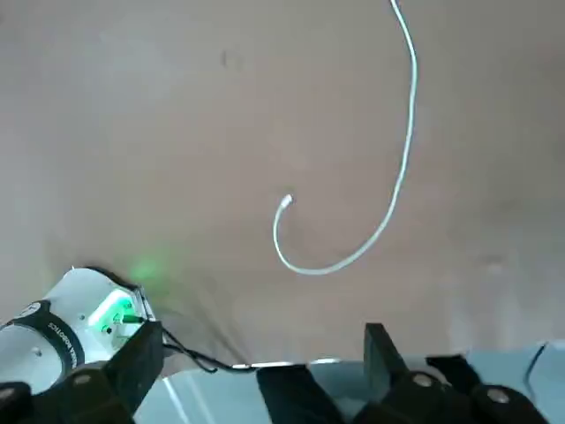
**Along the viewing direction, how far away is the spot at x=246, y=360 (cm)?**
Around 63.8 cm.

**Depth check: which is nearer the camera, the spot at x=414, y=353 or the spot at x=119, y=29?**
Pretty sure it's the spot at x=119, y=29.

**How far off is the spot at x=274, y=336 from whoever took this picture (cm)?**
About 60.4 cm.

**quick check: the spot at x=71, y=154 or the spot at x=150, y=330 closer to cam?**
Pretty sure it's the spot at x=150, y=330.

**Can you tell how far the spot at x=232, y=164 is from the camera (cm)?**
I'd say 50.2 cm.

